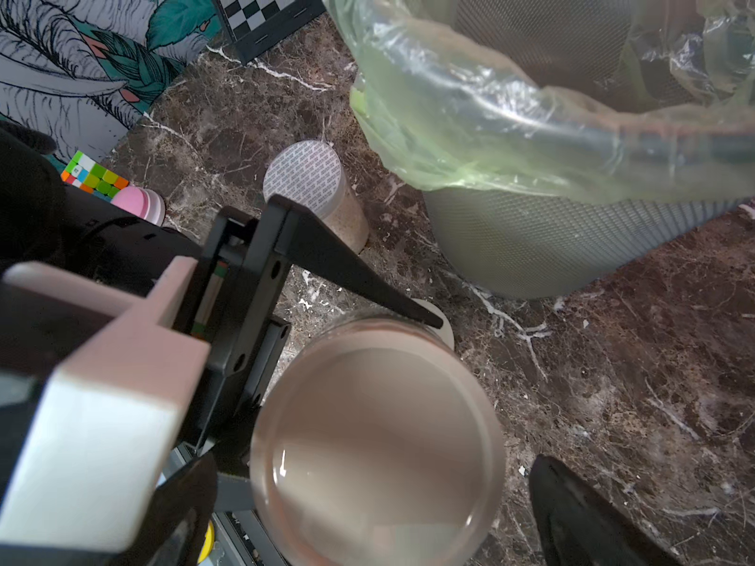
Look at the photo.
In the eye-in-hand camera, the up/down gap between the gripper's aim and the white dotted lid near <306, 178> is 4.1cm up.
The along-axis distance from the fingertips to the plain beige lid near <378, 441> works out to 1.1cm.
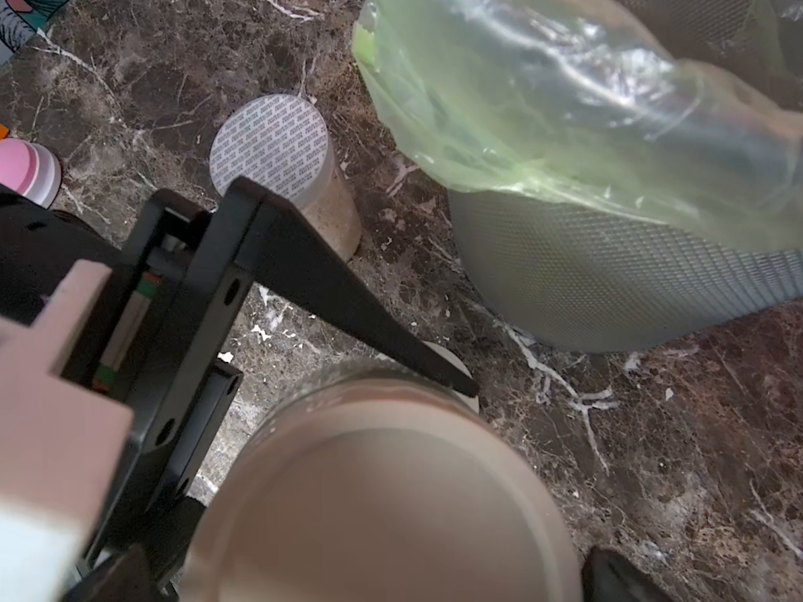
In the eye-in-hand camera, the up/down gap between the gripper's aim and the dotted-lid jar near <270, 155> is 4.1cm up.
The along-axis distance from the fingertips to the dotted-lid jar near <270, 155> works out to 24.8cm.
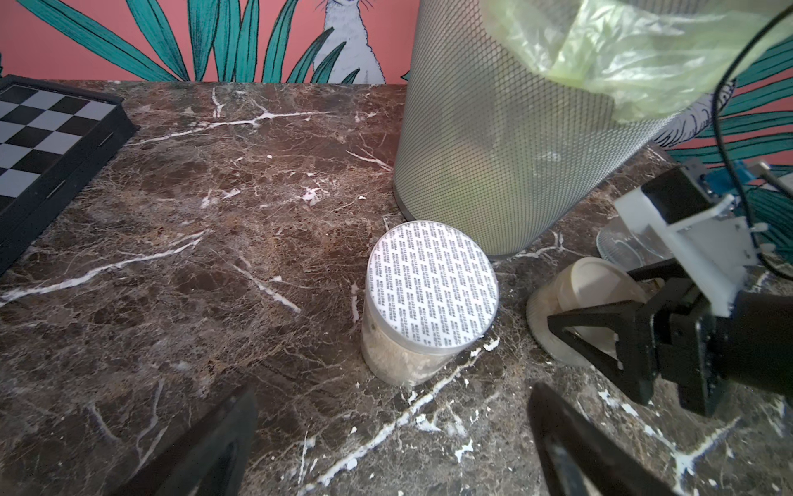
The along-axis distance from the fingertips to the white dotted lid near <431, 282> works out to 7.7cm.
